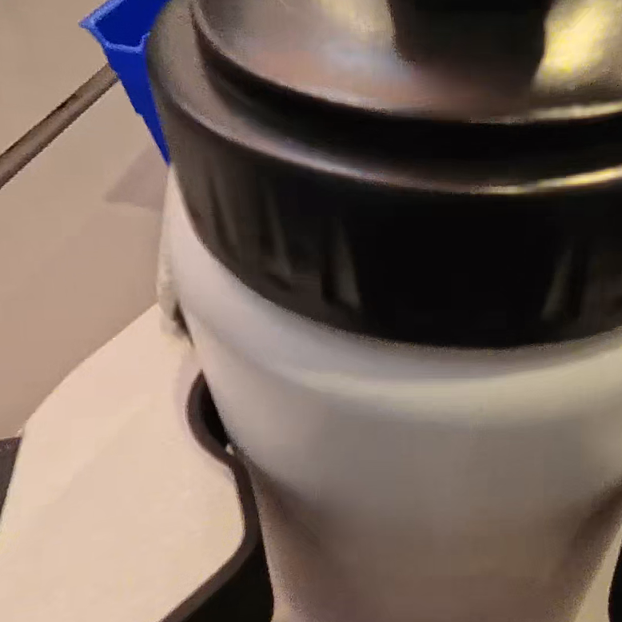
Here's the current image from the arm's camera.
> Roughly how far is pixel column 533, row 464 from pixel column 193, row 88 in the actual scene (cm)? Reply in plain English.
The estimated distance from pixel column 193, row 88 to pixel column 533, row 464 is 4.9 cm.
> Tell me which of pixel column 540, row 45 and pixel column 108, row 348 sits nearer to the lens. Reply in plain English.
In the depth comparison of pixel column 540, row 45 and pixel column 108, row 348, the closer one is pixel column 540, row 45.
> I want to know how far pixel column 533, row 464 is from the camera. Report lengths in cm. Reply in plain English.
Pixel column 533, row 464 appears at a camera distance of 6.5 cm.
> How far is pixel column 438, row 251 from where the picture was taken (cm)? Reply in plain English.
From where the picture was taken, pixel column 438, row 251 is about 5.0 cm away.
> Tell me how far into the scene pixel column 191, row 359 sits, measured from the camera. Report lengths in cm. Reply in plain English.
Seen from the camera, pixel column 191, row 359 lies at a depth of 10.7 cm.
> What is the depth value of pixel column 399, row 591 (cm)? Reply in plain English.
The distance between the lens and pixel column 399, row 591 is 8.9 cm.
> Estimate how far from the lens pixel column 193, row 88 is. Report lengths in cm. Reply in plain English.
The distance from the camera to pixel column 193, row 88 comes out to 6.0 cm.
